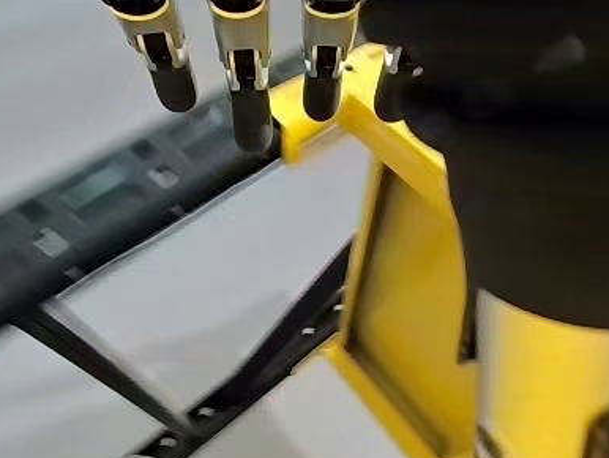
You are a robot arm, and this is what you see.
Prompt: distance from camera to pixel (573, 364)? Tell me briefly.
Response: It's about 7.1 cm away.

Prompt: Check the photo: how much farther is pixel (493, 442) than pixel (576, 247)? Tell me briefly.
Response: It's 2.2 cm deeper.

Prompt: distance from camera to pixel (229, 56)? Tell me briefly.
Response: The camera is 14.8 cm from pixel (229, 56).

Prompt: what is distance of pixel (481, 310) to the camera
Tell me briefly.
Response: Approximately 7.9 cm.

